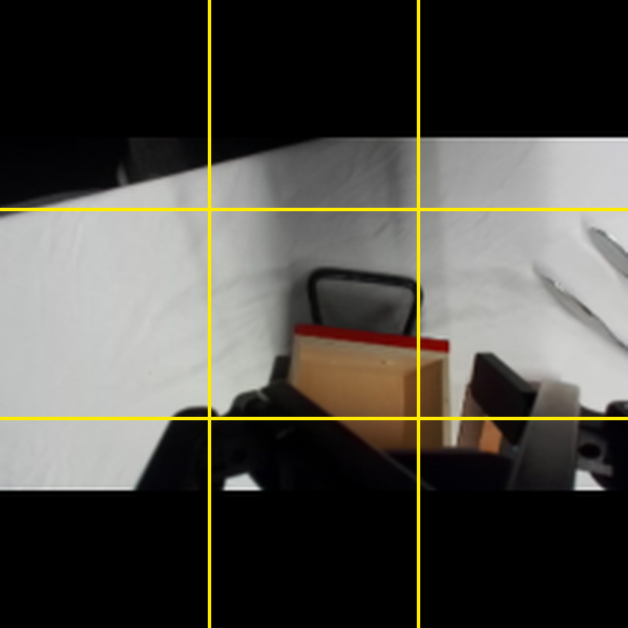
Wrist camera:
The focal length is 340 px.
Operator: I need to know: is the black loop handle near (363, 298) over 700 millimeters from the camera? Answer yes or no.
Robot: No.
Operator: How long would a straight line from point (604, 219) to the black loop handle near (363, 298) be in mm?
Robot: 214 millimeters.
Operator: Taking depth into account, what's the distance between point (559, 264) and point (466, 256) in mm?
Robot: 83 millimeters.
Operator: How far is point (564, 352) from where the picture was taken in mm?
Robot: 328 millimeters.
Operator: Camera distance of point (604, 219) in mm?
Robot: 289 millimeters.
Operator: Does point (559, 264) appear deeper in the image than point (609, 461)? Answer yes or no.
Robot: Yes.
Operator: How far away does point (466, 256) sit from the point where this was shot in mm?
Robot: 302 millimeters.
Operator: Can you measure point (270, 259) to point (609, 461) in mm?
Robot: 259 millimeters.
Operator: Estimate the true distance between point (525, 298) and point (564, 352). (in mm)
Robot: 72 millimeters.
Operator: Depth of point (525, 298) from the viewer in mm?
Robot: 313 millimeters.
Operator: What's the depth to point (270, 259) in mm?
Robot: 304 millimeters.
